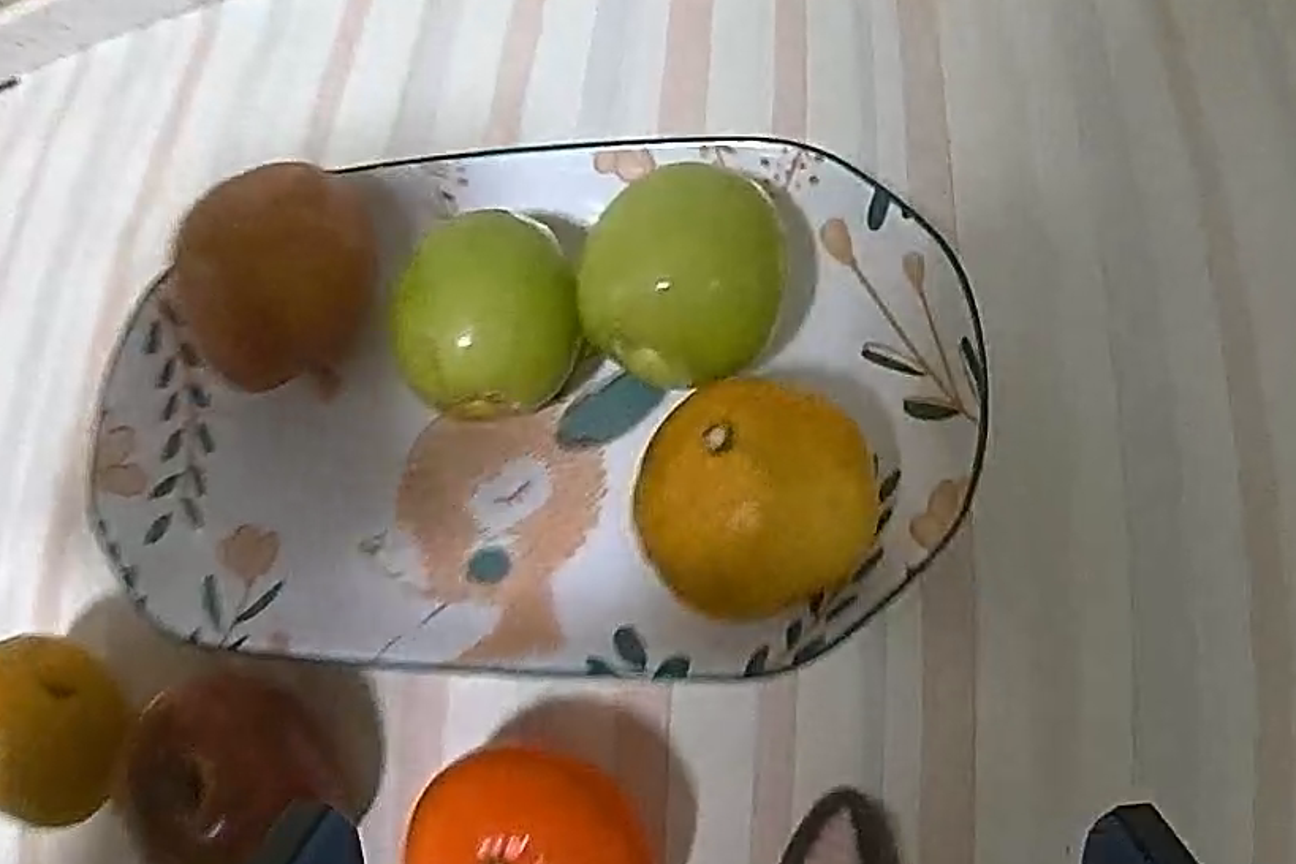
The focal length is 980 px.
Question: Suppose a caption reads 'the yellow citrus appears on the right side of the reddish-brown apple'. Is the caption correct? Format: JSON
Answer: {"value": "yes"}

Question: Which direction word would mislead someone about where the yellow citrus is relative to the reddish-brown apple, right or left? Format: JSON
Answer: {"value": "left"}

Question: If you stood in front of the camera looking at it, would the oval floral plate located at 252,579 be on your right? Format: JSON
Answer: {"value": "yes"}

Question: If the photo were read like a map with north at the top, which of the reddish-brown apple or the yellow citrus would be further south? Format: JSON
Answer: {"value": "the yellow citrus"}

